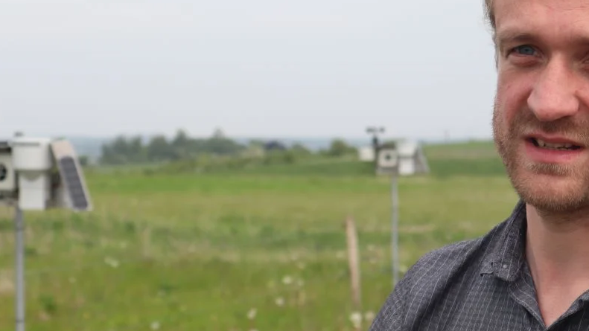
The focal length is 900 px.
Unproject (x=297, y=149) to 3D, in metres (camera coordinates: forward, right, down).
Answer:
(45.09, 0.15, -0.79)

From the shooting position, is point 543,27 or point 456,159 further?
point 456,159

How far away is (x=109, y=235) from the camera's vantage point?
16003 mm

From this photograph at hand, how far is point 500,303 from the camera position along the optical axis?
164cm

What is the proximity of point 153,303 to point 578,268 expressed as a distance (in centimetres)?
945

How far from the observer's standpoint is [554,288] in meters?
1.60

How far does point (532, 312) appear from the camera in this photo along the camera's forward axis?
1.57 m

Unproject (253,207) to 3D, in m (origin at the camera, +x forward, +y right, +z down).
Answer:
(23.58, -1.07, 1.11)

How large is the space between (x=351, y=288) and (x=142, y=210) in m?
12.0

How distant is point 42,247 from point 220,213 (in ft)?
26.1

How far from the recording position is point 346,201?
27.0 meters

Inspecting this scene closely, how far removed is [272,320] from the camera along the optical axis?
29.7 feet

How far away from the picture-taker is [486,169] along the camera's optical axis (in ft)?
132

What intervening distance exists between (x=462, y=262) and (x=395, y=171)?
7.89 metres

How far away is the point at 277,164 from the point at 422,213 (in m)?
19.6

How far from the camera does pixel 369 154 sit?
385 inches

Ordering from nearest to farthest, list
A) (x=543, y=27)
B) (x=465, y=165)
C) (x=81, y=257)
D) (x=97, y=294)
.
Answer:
(x=543, y=27) → (x=97, y=294) → (x=81, y=257) → (x=465, y=165)

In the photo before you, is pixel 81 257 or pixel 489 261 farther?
pixel 81 257

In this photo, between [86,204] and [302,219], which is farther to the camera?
[302,219]

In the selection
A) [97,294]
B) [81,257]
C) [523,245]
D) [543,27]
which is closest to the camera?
[543,27]

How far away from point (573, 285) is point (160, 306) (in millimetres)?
9312

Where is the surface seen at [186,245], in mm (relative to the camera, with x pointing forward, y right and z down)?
(15054, -1806, 1344)

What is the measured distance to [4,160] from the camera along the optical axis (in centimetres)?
506
